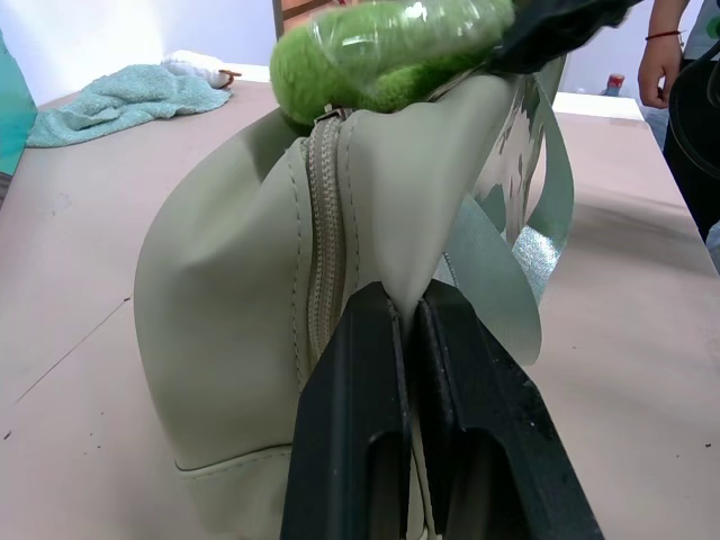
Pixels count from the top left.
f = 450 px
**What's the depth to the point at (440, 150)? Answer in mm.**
97mm

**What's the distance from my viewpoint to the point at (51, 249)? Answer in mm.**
339mm

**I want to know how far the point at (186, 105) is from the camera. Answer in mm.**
593mm

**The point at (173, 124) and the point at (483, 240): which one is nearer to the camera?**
the point at (483, 240)

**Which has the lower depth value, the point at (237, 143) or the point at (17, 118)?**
the point at (237, 143)

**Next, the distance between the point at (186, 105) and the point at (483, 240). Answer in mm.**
586mm

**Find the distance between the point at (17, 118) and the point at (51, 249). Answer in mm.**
277mm

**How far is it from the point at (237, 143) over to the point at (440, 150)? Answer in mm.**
58mm

